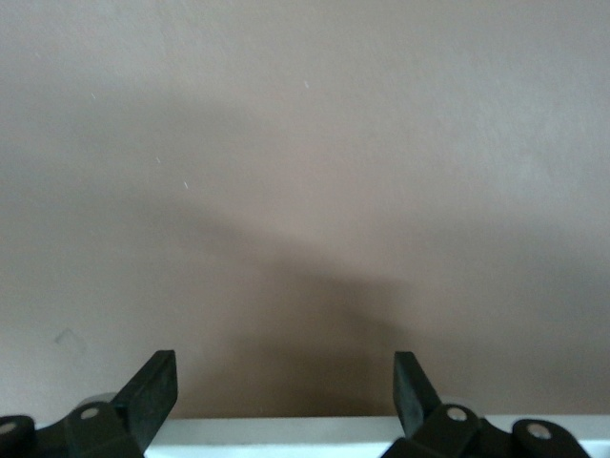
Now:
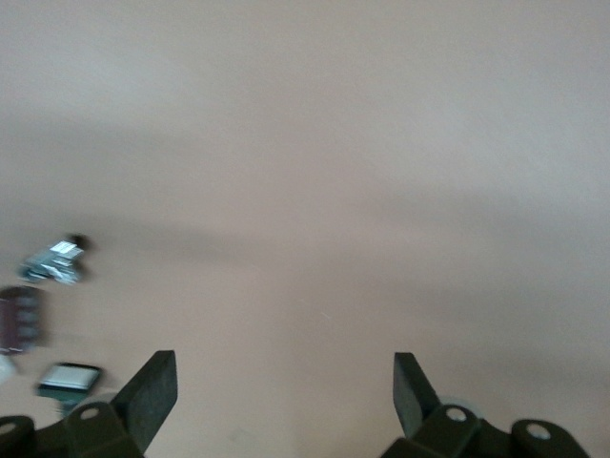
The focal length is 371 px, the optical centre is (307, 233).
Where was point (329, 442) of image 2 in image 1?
[184, 374]
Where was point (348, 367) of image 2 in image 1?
[216, 275]
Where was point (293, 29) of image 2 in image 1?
out of view
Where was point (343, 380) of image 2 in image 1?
[209, 291]
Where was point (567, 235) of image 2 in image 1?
[551, 131]
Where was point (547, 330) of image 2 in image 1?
[498, 272]
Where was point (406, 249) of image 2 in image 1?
[312, 110]
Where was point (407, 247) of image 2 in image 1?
[314, 107]
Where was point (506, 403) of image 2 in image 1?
[426, 366]
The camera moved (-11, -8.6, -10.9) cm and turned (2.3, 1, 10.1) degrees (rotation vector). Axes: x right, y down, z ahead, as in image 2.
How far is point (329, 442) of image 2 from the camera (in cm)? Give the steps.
In image 1: (184, 374)
Lens distortion: small
Corrected for the turn = (184, 374) rotated by (-2.3, -1, -10.1) degrees = (203, 413)
Parallax in x = 203 - 329 = -126 px
Pixels from centre = 203 - 307 = -104 px
Depth = (focal length * move right - pixels from centre * move ahead) / parallax = (371 * (-11) - (-104) * (-10.9)) / (-126) = (-4081 - 1133.6) / (-126) = -5214.6 / (-126) = 41.4 cm
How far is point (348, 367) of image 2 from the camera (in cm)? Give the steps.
In image 1: (216, 275)
Lens distortion: small
Corrected for the turn = (216, 275) rotated by (-2.3, -1, -10.1) degrees = (219, 306)
Parallax in x = 219 - 348 = -129 px
Pixels from centre = 219 - 307 = -88 px
Depth = (focal length * move right - pixels from centre * move ahead) / parallax = (371 * (-11) - (-88) * (-10.9)) / (-129) = (-4081 - 959.2) / (-129) = -5040.2 / (-129) = 39.1 cm
